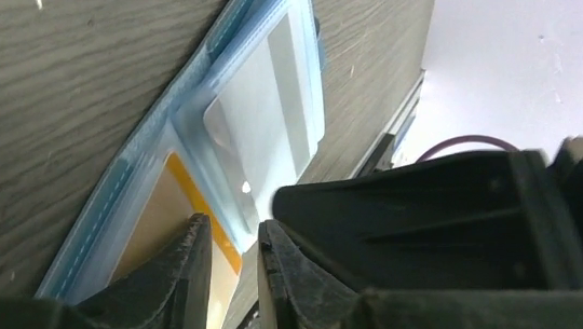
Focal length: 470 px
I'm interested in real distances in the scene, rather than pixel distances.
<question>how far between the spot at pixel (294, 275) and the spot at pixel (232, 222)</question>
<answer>It's about 83mm.</answer>
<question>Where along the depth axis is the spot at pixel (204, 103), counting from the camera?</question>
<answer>About 131mm from the camera.</answer>
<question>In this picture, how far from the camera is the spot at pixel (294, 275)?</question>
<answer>93mm.</answer>
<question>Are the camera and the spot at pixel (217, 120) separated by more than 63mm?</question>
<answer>Yes</answer>
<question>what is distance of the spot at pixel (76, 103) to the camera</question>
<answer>The camera is 99mm from the spot at pixel (76, 103).</answer>
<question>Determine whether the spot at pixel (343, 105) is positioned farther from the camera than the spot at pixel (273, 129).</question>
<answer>Yes</answer>
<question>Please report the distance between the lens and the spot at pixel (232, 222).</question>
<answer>Maybe 173mm.</answer>
